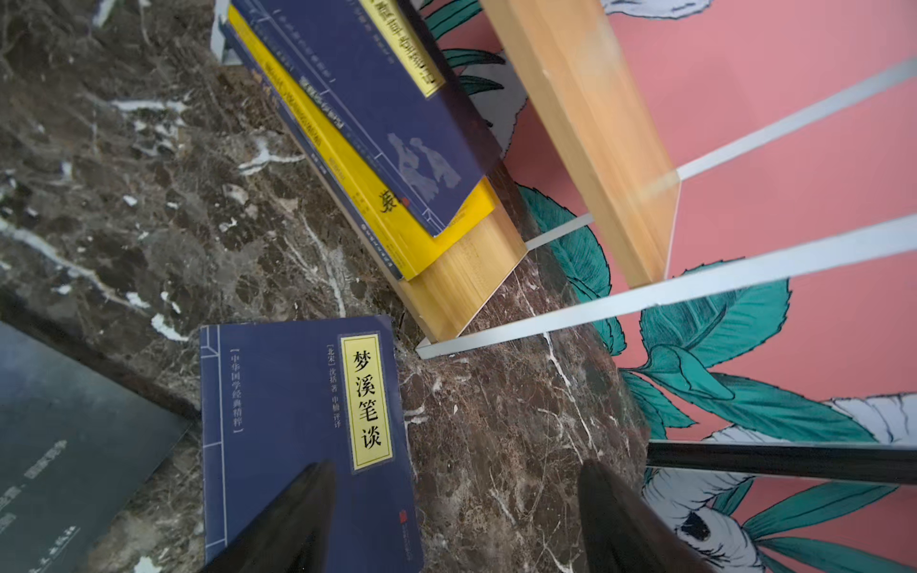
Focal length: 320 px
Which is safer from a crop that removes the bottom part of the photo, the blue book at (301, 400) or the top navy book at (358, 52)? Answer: The top navy book.
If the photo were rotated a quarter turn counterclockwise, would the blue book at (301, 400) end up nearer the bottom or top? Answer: Bottom.
